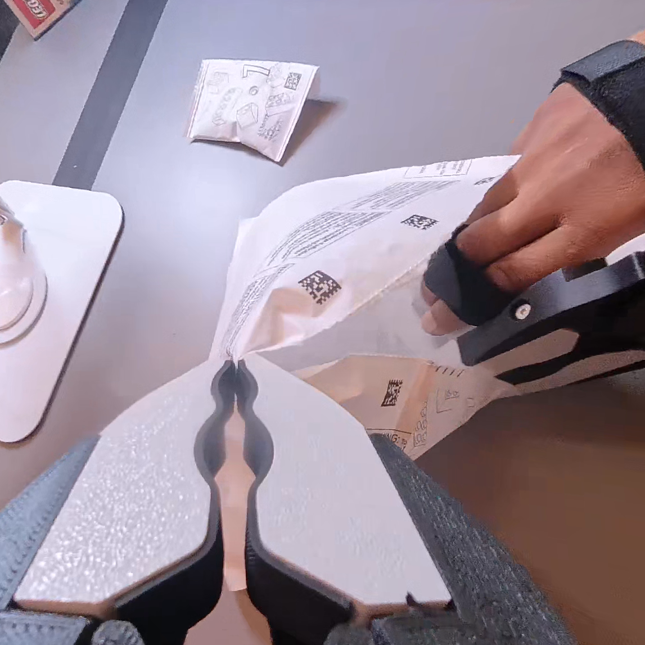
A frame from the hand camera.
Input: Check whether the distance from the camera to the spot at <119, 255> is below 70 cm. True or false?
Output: true
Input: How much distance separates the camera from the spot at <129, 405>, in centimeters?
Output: Looks like 31.2 cm.
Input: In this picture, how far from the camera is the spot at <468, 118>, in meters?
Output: Close to 0.356 m.
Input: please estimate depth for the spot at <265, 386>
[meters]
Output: Approximately 0.109 m.
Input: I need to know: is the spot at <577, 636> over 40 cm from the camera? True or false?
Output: false
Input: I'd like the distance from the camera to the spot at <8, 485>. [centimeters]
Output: Estimated at 30.0 cm.
